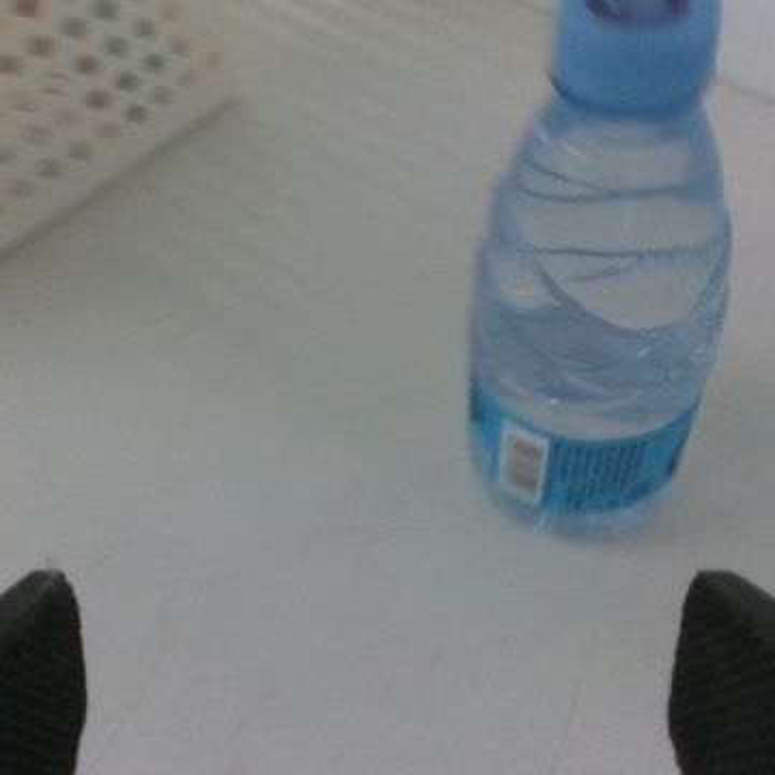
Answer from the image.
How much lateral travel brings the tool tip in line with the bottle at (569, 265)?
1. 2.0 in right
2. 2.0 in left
1.

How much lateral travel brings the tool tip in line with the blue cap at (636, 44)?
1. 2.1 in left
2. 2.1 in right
2.

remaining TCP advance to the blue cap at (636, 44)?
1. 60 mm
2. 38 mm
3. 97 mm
3.

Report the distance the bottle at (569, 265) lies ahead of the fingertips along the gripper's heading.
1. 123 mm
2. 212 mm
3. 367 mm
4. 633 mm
1.

